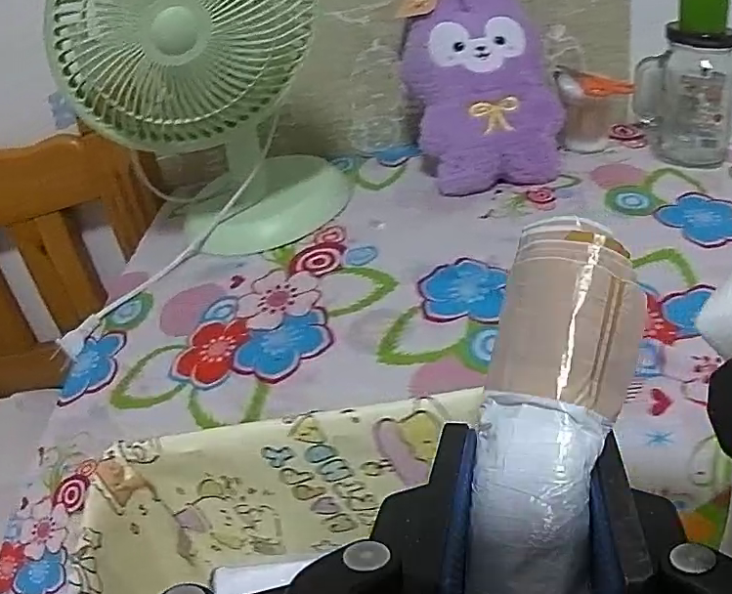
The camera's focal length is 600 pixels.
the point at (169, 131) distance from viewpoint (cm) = 44.6
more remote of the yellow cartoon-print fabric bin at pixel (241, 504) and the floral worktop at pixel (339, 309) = floral worktop
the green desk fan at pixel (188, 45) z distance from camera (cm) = 39.0
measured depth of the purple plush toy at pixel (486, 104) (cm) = 51.8
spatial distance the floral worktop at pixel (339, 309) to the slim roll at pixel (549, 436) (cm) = 35.3
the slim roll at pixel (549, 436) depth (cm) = 9.8
